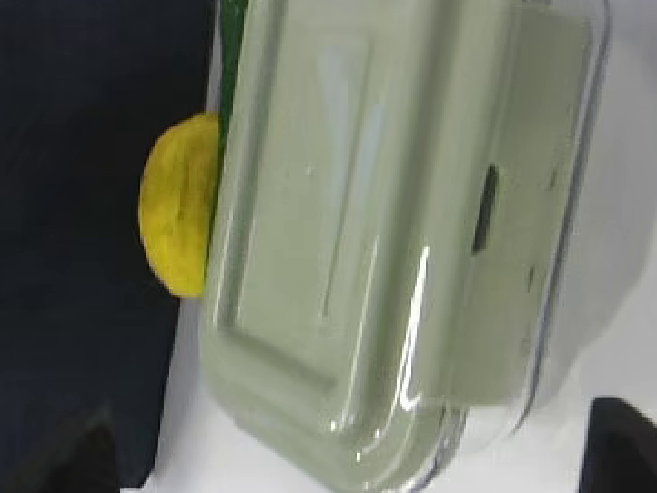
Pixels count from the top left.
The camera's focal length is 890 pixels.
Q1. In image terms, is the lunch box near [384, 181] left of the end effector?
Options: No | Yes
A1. No

